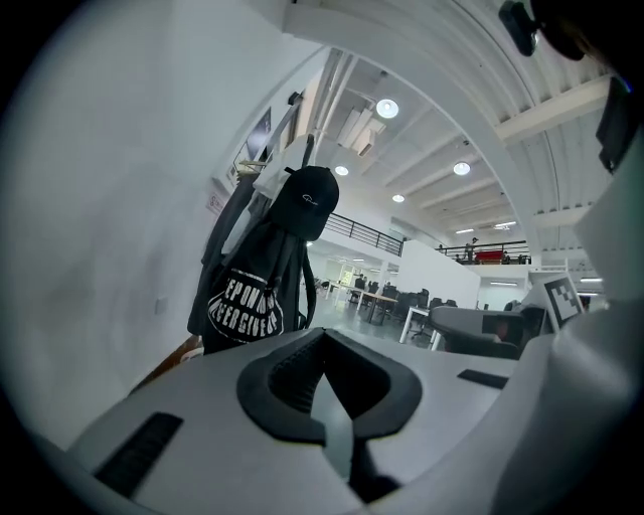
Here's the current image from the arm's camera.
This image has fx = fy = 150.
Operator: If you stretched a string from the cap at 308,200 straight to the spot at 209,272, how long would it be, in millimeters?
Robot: 565 millimeters.
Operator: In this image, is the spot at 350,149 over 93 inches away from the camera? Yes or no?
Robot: Yes.
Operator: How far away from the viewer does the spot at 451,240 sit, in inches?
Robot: 265.9 inches.
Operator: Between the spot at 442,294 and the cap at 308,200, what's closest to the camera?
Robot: The cap at 308,200.
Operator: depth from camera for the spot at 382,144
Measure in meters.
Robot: 4.045 meters.
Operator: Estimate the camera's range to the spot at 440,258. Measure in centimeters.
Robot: 523.0 centimeters.
